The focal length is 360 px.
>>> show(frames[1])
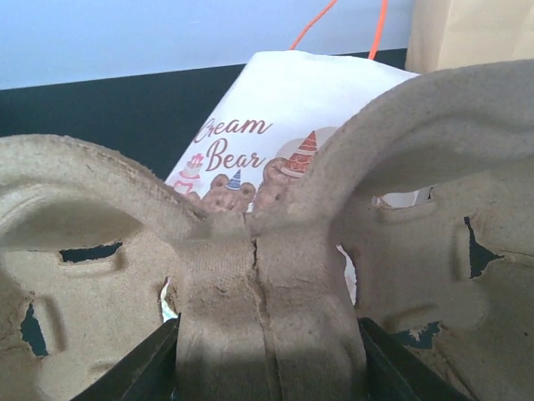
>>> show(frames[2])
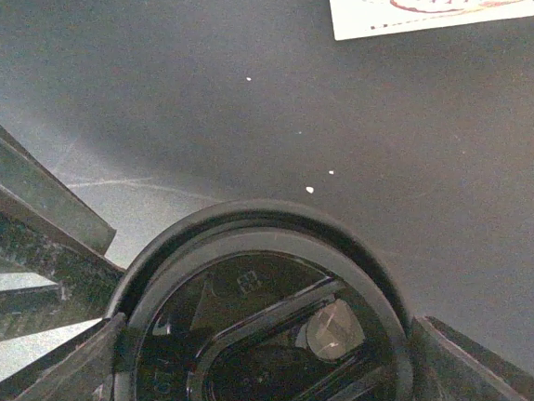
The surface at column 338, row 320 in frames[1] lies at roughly 0.073 meters from the camera.
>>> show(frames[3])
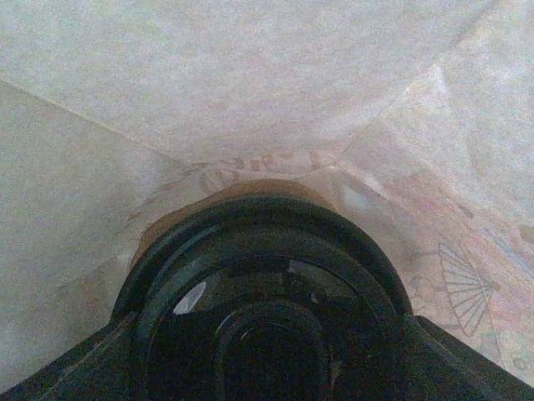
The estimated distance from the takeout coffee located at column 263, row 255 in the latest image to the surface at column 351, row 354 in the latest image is 0.035 meters.
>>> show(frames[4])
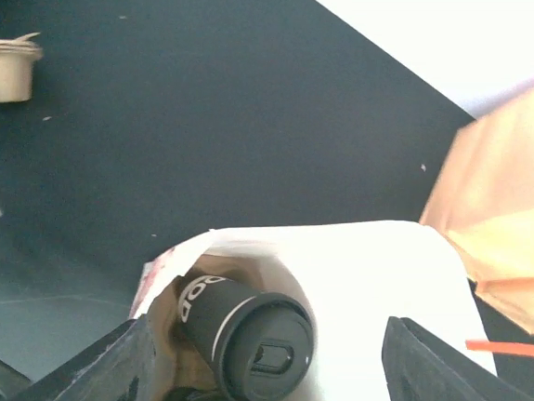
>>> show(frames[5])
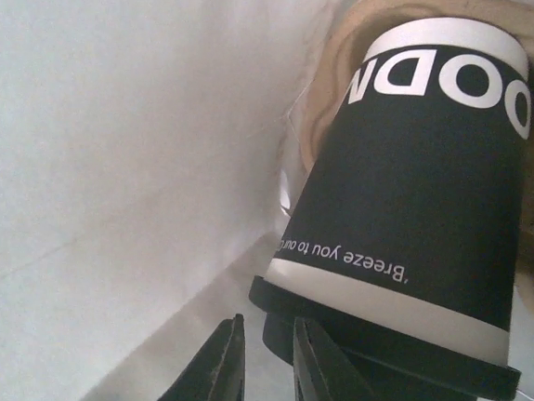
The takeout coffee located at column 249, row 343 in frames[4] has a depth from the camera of 0.248 meters.
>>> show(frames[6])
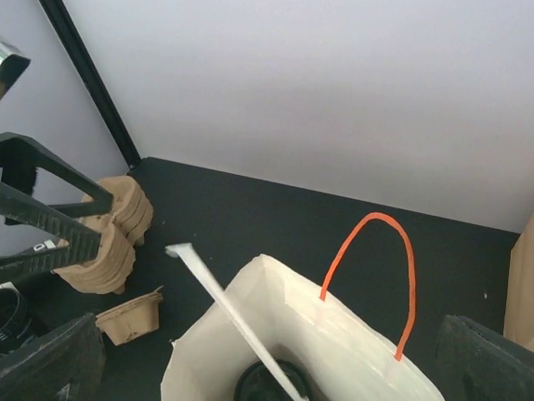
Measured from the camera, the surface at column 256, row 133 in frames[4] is 0.469 meters away.
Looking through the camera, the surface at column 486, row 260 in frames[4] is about 0.453 meters away.
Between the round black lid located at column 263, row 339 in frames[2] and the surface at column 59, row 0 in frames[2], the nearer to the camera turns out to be the round black lid located at column 263, row 339 in frames[2].
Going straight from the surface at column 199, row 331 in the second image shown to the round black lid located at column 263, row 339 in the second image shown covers 0.015 meters.
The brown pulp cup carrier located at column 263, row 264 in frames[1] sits 0.075 meters from the camera.
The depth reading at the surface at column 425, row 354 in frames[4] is 0.071 meters.
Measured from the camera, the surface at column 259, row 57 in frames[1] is 0.332 meters away.
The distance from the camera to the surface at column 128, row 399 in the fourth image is 0.080 meters.
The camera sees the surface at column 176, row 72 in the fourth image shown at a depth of 0.458 meters.
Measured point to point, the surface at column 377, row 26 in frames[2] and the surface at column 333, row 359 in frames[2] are 0.221 meters apart.
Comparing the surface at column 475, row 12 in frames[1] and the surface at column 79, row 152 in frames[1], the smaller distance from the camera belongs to the surface at column 79, row 152 in frames[1].
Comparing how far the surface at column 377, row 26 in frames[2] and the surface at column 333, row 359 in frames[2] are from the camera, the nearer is the surface at column 333, row 359 in frames[2].
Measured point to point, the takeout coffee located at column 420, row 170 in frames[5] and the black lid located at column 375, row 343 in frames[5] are 0.050 meters apart.
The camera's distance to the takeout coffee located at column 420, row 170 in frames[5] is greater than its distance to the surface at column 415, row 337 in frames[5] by 0.020 meters.
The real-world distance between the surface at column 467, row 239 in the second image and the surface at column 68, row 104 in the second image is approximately 0.261 meters.
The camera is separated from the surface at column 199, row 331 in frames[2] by 0.087 meters.
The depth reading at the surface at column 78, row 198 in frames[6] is 0.870 meters.
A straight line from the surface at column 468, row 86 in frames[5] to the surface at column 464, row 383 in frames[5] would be 0.087 meters long.
